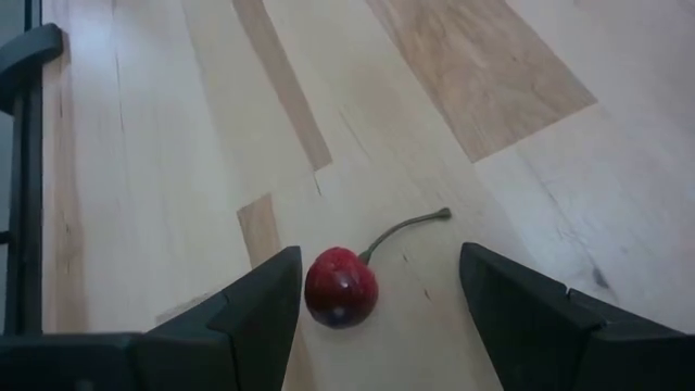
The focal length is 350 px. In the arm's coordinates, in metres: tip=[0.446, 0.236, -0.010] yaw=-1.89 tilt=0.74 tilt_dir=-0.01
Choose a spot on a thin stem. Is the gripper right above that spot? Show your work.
Thin stem: pixel (406, 223)
Spot straight below the gripper: (385, 259)
Error right in the image ≈ 0.008 m
Error up in the image ≈ 0.012 m
Image right, in the arm's axes = (cos(yaw), sin(yaw)) = (cos(-1.89), sin(-1.89)) = (-0.314, -0.949)
Image up, in the arm's axes = (-sin(yaw), cos(yaw)) = (0.949, -0.314)
Move = error right × image right + error up × image up = 0.008 × (-0.314, -0.949) + 0.012 × (0.949, -0.314) = (0.009, -0.011) m
Goal = tip + move = (0.446, 0.236) + (0.009, -0.011) = (0.455, 0.225) m
Distance to move = √(0.009² + (-0.011)²) = 0.014 m
Lined up (within 0.02 m)? 0.014 < 0.02, so yes
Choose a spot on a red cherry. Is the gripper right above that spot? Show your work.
Red cherry: pixel (340, 287)
Spot straight below the gripper: (385, 259)
Error right in the image ≈ -0.010 m
Error up in the image ≈ -0.009 m
Image right, in the arm's axes = (cos(yaw), sin(yaw)) = (cos(-1.89), sin(-1.89)) = (-0.314, -0.949)
Image up, in the arm's axes = (-sin(yaw), cos(yaw)) = (0.949, -0.314)
Move = error right × image right + error up × image up = -0.010 × (-0.314, -0.949) + (-0.009) × (0.949, -0.314) = (-0.005, 0.012) m
Goal = tip + move = (0.446, 0.236) + (-0.005, 0.012) = (0.441, 0.248) m
Distance to move = √((-0.005)² + 0.012²) = 0.013 m
Lined up (within 0.02 m)? 0.013 < 0.02, so yes
